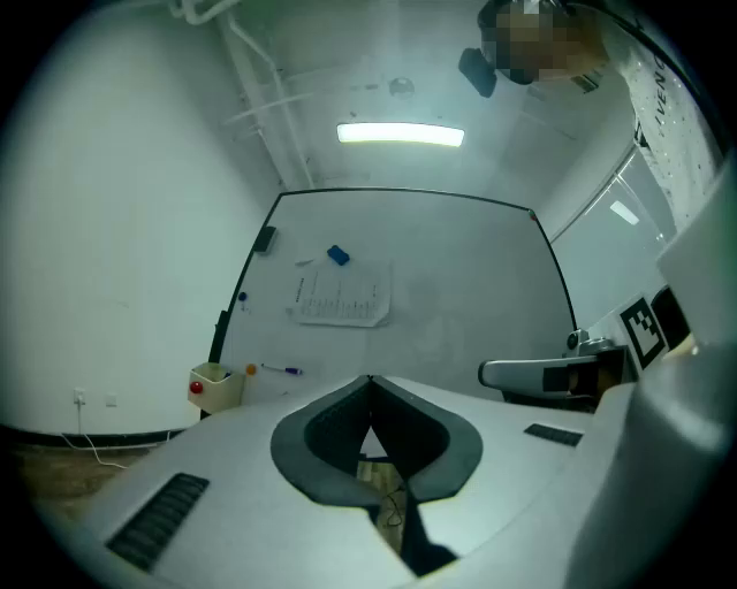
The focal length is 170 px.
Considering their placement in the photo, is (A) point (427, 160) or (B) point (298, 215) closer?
(B) point (298, 215)

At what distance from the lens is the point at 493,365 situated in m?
0.124

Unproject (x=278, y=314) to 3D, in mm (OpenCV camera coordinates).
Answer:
(-261, 62, 472)

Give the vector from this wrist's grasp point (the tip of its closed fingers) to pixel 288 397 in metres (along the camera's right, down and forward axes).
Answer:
(-0.211, 0.214, 0.274)

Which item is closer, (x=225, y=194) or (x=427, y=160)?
(x=225, y=194)

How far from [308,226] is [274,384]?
1.756 ft

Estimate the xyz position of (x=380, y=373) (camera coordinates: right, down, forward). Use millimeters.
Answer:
(30, 194, 399)

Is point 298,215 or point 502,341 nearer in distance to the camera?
point 502,341

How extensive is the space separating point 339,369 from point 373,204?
1.941 feet

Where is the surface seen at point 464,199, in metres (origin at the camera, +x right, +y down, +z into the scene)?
(0.413, -0.402, 0.636)

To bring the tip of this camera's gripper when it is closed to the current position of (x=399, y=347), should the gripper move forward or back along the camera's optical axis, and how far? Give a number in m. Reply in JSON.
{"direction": "forward", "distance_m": 0.310}

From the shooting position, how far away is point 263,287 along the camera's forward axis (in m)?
0.511

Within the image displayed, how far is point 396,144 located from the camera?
73.74 inches

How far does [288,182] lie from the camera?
2.189 m

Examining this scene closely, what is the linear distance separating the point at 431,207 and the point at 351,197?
320mm

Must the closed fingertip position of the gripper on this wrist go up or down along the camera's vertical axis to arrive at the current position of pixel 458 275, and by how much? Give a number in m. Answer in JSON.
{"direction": "up", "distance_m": 0.107}

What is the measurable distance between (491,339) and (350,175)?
9.312 feet

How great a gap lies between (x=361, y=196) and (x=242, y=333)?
66.0cm

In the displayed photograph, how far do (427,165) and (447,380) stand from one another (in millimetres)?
2747

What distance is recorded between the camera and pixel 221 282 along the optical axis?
1525mm

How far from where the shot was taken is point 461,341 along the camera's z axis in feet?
1.360

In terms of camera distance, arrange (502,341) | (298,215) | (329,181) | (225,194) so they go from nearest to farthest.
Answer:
(502,341) < (298,215) < (225,194) < (329,181)

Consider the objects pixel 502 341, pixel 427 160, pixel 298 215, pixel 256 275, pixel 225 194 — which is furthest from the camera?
pixel 427 160

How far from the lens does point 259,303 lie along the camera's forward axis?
1.605 ft

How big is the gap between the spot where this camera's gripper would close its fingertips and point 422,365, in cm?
33.8

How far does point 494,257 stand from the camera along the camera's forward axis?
51.2 centimetres

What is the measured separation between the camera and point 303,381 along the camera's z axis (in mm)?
400
